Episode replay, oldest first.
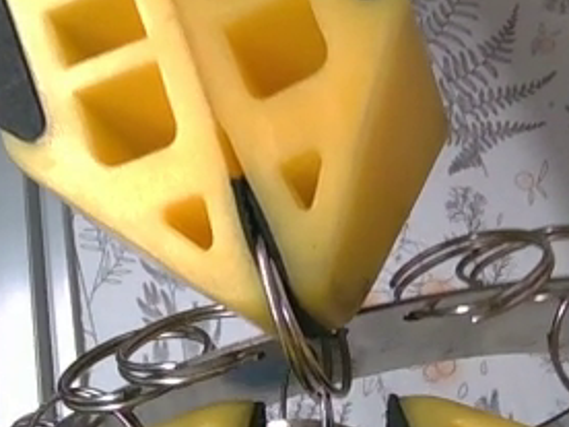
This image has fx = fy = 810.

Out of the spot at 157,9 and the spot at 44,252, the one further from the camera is the spot at 44,252.
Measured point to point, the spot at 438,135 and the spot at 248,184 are 3 cm apart.
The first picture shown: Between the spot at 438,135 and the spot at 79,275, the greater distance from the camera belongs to the spot at 79,275.
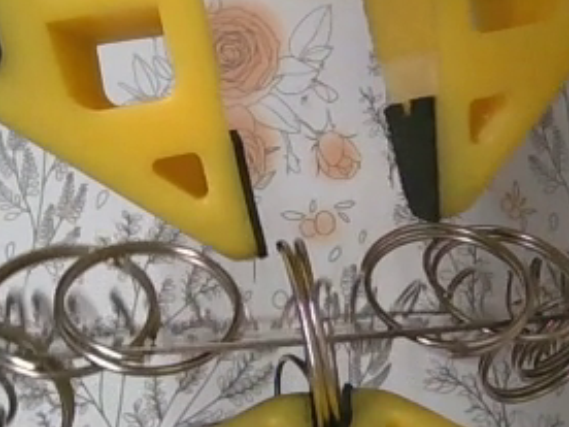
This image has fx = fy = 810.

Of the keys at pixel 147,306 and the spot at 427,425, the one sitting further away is the keys at pixel 147,306.
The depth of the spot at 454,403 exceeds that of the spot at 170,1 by 22 cm.
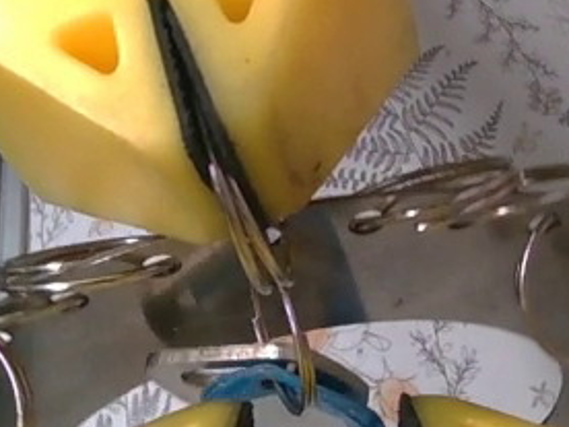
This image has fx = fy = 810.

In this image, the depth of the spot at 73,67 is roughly 7 cm.
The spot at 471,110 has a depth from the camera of 39 cm.
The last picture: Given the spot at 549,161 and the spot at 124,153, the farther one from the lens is the spot at 549,161.
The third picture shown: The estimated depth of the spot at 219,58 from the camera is 7 cm.
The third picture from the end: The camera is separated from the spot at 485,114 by 36 cm.
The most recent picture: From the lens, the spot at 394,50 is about 8 cm away.
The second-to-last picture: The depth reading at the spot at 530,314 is 30 cm.
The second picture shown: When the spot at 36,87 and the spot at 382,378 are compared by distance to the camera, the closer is the spot at 36,87.
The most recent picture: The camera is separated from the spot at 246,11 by 7 cm.
